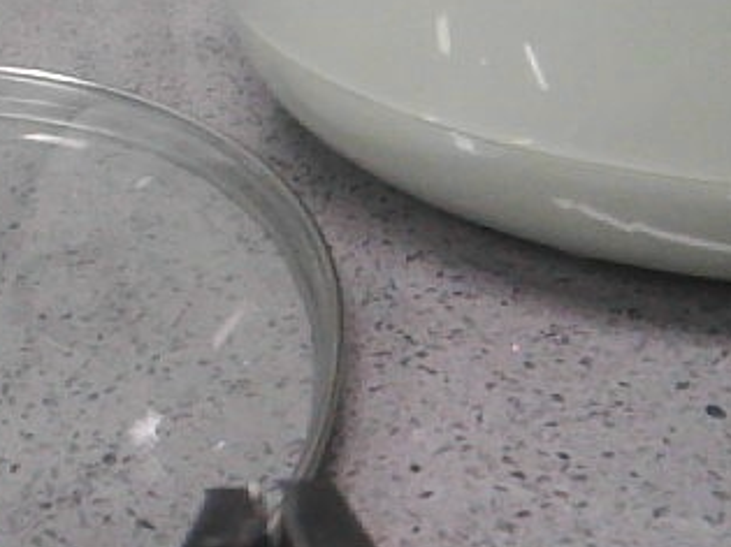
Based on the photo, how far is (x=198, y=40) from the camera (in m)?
0.349

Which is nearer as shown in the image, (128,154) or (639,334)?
(639,334)

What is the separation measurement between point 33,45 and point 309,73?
0.147 m

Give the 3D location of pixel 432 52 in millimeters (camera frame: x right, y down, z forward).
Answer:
(12, -39, 207)

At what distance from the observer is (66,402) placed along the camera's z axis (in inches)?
8.06

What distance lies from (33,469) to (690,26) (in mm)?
128

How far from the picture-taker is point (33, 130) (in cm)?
29.8

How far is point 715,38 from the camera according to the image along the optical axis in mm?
183

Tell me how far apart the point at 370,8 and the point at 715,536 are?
0.356 ft

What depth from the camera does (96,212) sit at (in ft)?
0.861

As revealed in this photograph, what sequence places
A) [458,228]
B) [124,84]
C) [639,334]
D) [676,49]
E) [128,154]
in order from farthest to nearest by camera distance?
[124,84]
[128,154]
[458,228]
[639,334]
[676,49]

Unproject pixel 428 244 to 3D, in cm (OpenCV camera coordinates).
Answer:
(1.3, -0.6, 25.1)

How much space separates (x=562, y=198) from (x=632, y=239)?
0.049 ft

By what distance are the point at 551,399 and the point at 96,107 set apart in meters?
0.162

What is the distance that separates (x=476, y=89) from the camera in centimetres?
20.5

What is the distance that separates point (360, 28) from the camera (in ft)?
0.713

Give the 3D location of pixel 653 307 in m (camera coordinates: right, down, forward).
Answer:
(0.056, 0.007, 0.232)

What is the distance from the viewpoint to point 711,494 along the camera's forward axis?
18.9 cm

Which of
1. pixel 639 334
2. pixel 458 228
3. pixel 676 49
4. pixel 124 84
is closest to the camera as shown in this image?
pixel 676 49

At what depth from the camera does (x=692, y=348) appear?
0.221 meters

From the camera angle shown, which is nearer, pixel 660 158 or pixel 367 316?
pixel 660 158

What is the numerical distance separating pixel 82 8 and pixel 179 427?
216 mm

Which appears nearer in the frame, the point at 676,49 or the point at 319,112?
the point at 676,49
